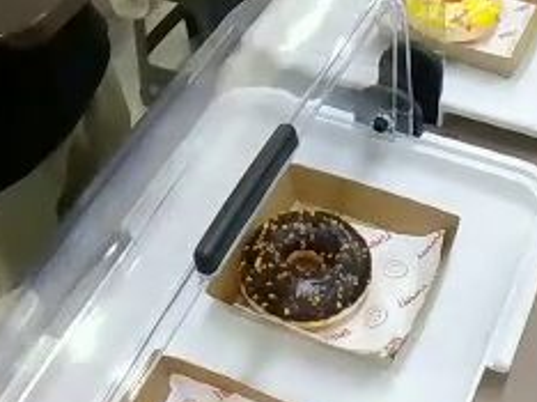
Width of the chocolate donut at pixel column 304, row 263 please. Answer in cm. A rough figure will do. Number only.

9

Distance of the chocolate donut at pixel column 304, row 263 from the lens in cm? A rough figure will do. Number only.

58

